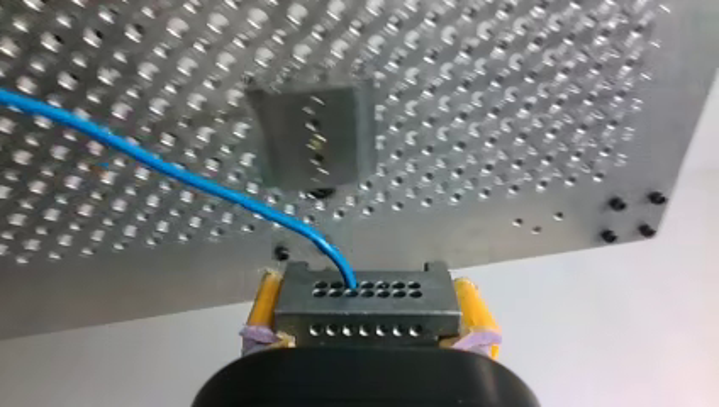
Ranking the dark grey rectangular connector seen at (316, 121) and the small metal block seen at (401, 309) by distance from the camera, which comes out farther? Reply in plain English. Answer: Depth comparison of the dark grey rectangular connector seen at (316, 121) and the small metal block seen at (401, 309): the farther is the dark grey rectangular connector.
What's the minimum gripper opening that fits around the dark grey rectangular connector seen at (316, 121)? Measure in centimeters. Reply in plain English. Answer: The span of the dark grey rectangular connector seen at (316, 121) from edge to edge is 3.8 cm.
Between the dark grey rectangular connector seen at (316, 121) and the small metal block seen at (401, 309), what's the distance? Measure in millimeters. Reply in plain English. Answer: The distance separating the dark grey rectangular connector seen at (316, 121) and the small metal block seen at (401, 309) is roughly 84 mm.
